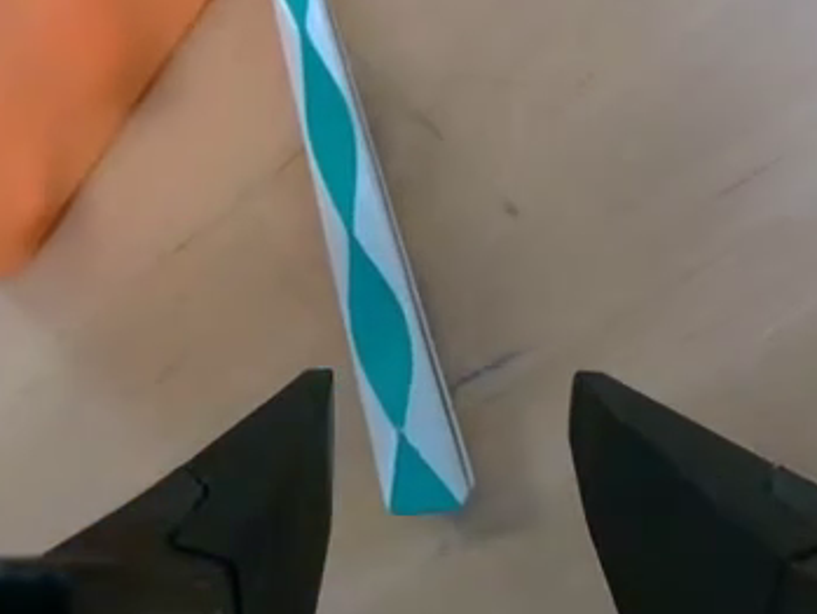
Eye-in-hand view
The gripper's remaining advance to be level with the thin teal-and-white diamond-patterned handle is 0.017 metres.
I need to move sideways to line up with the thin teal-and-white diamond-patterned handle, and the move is 0.007 metres to the left.
